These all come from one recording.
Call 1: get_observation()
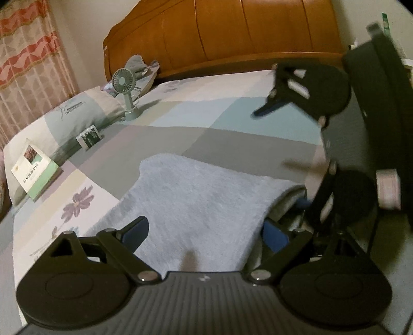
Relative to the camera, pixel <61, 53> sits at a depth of 154.5 cm.
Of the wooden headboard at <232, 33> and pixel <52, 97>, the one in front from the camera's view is the wooden headboard at <232, 33>.
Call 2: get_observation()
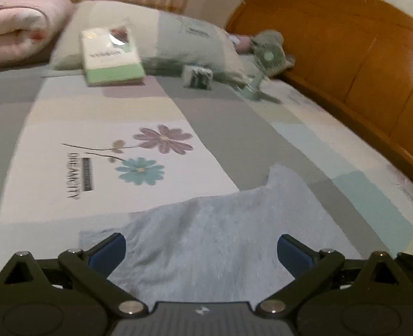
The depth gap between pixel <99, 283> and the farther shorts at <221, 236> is 17.3 cm.
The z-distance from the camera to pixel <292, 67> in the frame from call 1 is 13.8 cm.
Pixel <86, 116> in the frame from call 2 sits 43.9 cm from the camera.
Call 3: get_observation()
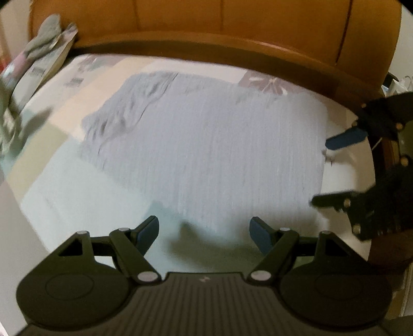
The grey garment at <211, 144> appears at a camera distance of 23.8 cm.
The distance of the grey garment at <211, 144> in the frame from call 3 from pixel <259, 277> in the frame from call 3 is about 19.2 cm.
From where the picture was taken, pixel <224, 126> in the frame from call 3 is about 25.2 cm away.
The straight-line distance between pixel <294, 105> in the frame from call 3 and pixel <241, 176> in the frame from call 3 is 17.0 cm.
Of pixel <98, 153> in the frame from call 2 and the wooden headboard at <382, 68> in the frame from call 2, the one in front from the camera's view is pixel <98, 153> in the frame from call 2.
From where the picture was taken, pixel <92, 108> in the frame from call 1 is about 69.4 cm away.
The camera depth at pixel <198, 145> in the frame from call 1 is 38.8 cm.
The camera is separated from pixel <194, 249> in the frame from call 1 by 19.0 cm.
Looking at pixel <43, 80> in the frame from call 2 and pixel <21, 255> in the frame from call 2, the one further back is pixel <43, 80> in the frame from call 2.
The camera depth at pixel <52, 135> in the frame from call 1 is 60.0 cm.
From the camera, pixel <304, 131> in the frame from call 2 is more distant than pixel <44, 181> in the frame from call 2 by 40.5 cm.
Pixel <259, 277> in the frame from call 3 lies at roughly 6.1 cm from the camera.
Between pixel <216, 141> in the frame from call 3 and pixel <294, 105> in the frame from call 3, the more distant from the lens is pixel <294, 105> in the frame from call 3.
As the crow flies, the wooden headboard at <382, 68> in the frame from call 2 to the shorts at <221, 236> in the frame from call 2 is 100.8 cm.
